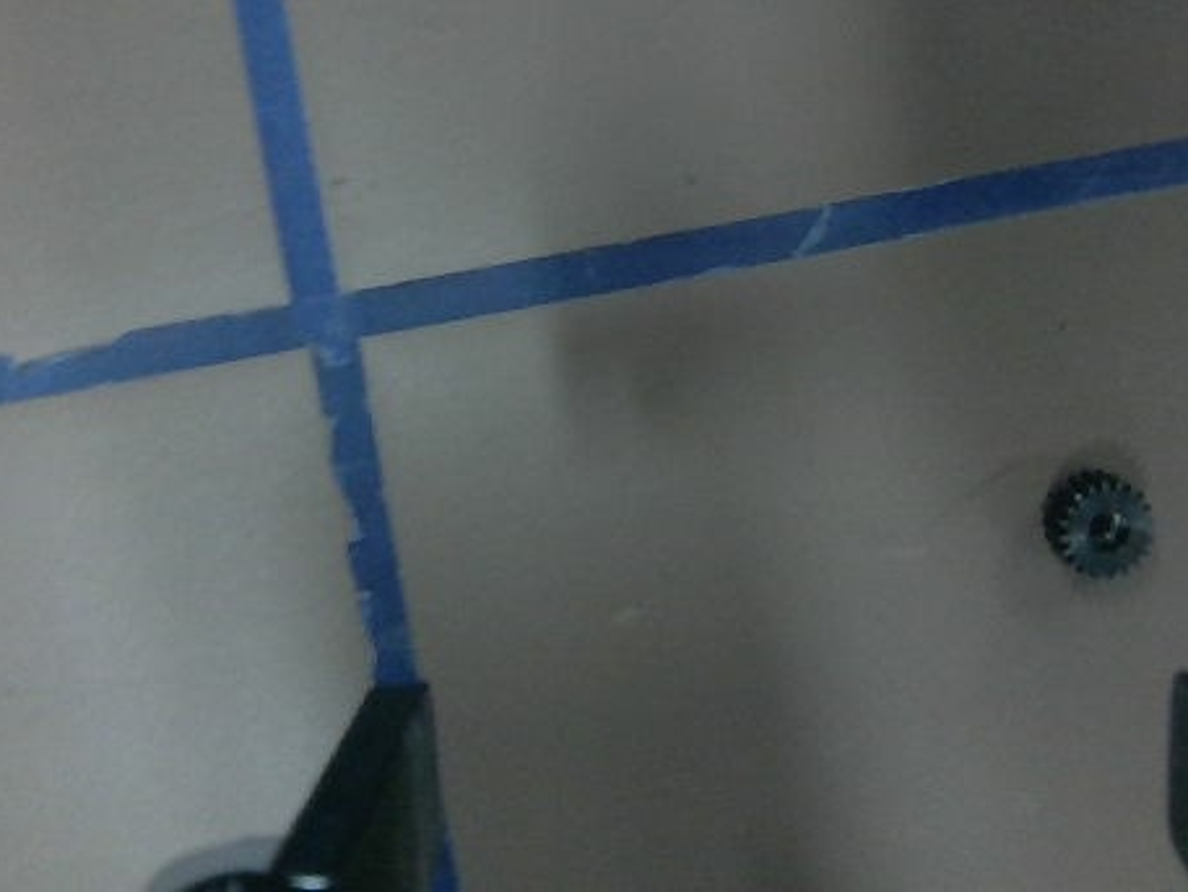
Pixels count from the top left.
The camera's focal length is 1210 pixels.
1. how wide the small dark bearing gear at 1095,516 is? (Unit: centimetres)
Around 2.5cm across.
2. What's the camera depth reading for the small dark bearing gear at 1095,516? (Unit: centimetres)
26.5cm or so.
